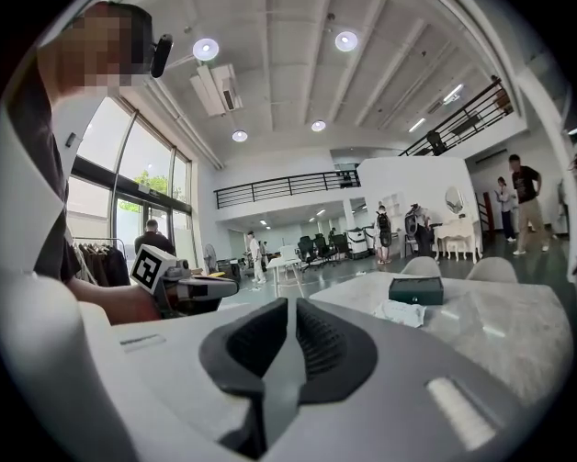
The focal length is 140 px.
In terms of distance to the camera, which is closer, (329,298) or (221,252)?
(329,298)

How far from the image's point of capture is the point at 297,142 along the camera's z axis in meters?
5.68

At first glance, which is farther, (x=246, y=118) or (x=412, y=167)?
(x=246, y=118)

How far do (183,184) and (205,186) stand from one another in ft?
2.76

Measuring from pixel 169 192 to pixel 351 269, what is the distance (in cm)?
564.3

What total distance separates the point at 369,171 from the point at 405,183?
1811 mm

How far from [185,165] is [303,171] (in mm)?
4697

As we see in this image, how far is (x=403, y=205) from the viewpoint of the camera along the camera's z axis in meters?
3.44

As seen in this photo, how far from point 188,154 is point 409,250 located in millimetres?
7780

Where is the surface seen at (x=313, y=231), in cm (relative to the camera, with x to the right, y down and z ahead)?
(145.0, 5.5, 782.5)

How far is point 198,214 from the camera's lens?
406.3cm

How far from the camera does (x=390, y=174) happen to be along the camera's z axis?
147.35 inches

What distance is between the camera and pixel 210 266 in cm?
400.5

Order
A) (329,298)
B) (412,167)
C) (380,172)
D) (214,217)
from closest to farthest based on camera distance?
(329,298), (412,167), (380,172), (214,217)

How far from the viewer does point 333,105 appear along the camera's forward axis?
452.9cm

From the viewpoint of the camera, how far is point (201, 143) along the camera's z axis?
3.83 meters

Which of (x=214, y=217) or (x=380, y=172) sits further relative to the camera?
(x=214, y=217)

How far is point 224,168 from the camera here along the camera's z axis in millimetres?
5536

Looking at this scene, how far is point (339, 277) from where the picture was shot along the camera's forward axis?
10.698ft

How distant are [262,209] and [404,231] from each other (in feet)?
16.50

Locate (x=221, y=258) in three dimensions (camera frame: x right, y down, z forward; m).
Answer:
(-2.669, 1.111, 5.187)

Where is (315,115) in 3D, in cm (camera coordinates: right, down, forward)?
(122.6, -530.1, 512.7)

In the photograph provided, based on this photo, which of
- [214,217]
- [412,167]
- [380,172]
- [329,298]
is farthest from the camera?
[214,217]
